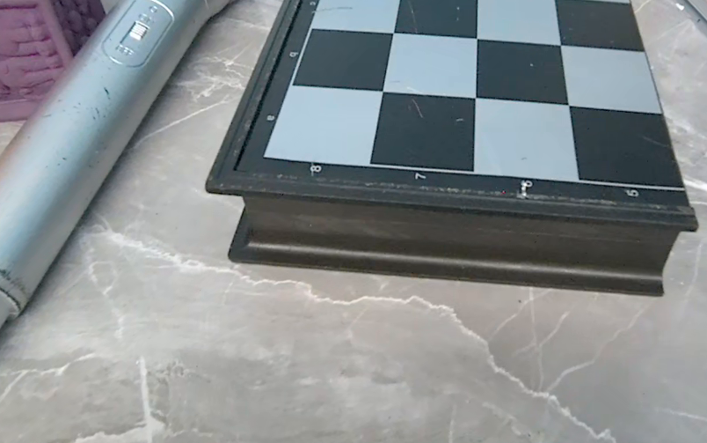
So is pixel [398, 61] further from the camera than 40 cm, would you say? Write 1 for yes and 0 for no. 0
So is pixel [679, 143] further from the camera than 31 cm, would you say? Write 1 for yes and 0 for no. 0
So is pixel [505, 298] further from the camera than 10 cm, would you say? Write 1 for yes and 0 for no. 1
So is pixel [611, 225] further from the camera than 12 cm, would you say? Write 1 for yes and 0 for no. 1
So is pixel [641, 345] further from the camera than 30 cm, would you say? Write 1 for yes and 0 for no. 0
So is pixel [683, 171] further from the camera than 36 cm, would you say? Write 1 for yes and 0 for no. 0
